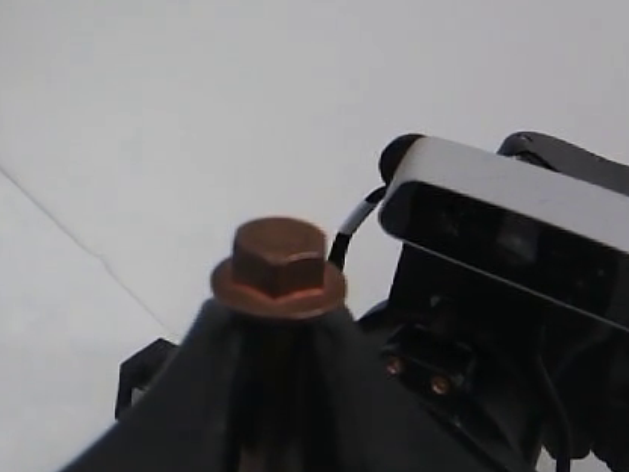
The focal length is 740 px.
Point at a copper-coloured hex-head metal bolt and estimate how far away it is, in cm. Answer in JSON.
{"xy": [278, 274], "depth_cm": 10.2}
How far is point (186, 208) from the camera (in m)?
0.744
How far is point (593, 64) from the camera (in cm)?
60.4
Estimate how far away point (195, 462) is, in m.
0.072
